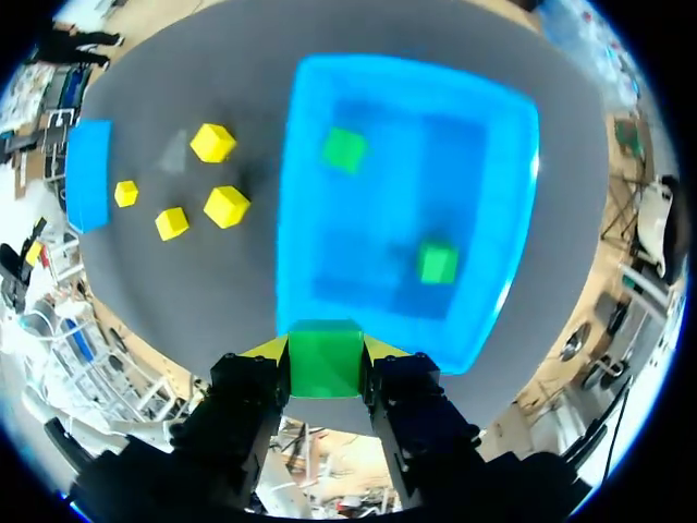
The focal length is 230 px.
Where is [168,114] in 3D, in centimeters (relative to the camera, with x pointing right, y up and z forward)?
(-22.8, 19.1, 20.9)

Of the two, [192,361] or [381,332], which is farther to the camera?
[192,361]

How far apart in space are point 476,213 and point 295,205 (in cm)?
15.8

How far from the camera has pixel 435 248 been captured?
0.591 feet

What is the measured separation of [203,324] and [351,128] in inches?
13.33

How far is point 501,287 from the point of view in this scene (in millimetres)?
130

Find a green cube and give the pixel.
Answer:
[323, 361]

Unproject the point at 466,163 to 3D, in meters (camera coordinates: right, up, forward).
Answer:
(0.116, 0.080, 0.168)

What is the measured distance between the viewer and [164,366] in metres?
1.673

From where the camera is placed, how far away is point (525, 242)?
7.08 inches

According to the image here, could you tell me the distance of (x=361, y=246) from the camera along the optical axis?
214mm

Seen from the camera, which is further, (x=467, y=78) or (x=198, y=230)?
(x=198, y=230)

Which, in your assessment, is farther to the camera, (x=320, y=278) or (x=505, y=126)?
(x=320, y=278)

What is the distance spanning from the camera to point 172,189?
243 millimetres

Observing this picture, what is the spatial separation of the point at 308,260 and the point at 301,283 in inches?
0.97

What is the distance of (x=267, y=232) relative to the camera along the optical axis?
0.233m

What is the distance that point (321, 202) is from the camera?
20.6 cm

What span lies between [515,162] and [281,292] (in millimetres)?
200
